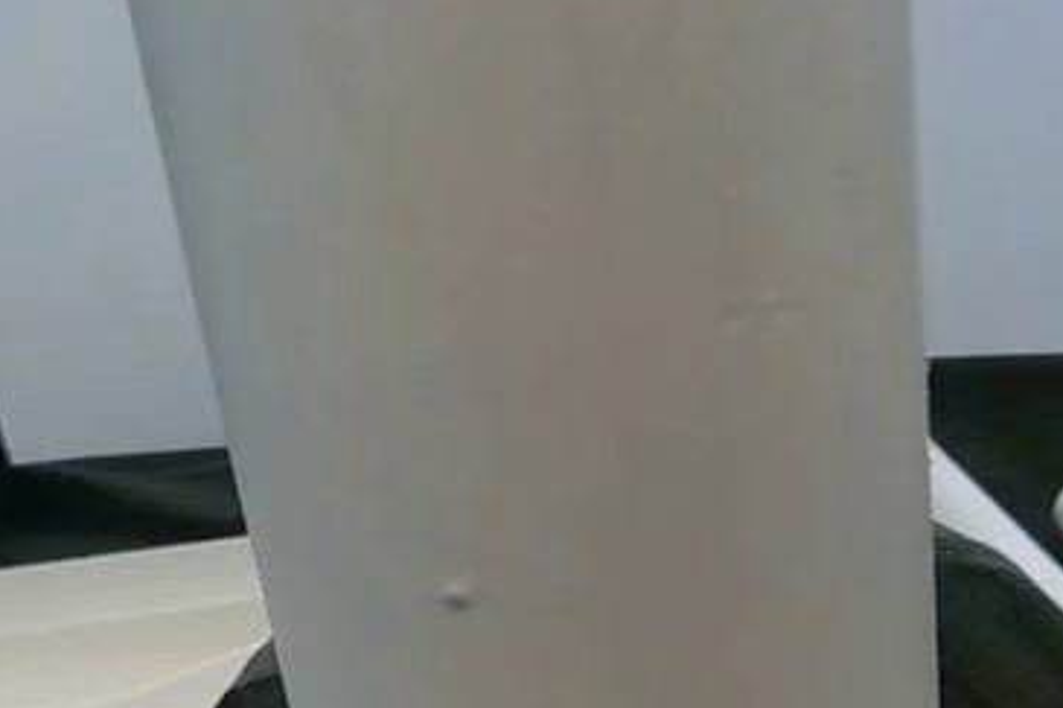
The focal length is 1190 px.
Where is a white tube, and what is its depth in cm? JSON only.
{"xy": [604, 330], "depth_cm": 5.3}
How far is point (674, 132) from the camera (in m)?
0.052
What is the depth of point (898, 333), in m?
0.057
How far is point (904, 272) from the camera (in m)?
0.057
